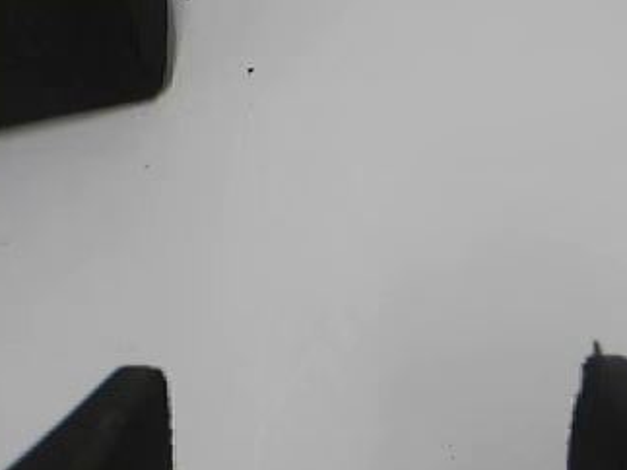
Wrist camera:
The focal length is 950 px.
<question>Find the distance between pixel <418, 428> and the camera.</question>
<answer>Approx. 36.1 cm</answer>
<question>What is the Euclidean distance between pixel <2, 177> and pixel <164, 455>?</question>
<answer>Approx. 37.0 cm</answer>
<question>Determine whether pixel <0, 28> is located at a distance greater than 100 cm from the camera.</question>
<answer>No</answer>
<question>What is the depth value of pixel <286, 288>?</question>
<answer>Approx. 40.5 cm</answer>
